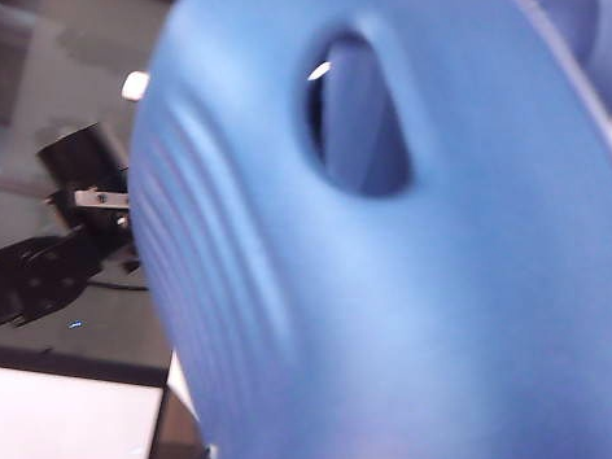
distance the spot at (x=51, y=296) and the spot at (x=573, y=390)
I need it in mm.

496 millimeters

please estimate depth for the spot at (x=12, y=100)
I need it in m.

3.072 meters

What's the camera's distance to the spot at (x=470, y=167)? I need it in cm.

8.3 centimeters

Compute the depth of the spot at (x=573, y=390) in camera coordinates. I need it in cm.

7.5 centimeters

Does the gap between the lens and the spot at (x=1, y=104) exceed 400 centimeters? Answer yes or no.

no

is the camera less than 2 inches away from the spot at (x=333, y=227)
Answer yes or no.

no

